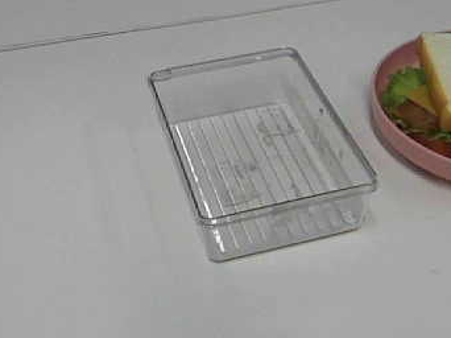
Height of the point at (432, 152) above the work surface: 2.7 centimeters.
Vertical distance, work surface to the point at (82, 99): 0.0 centimeters.
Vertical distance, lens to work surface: 35.9 centimeters.
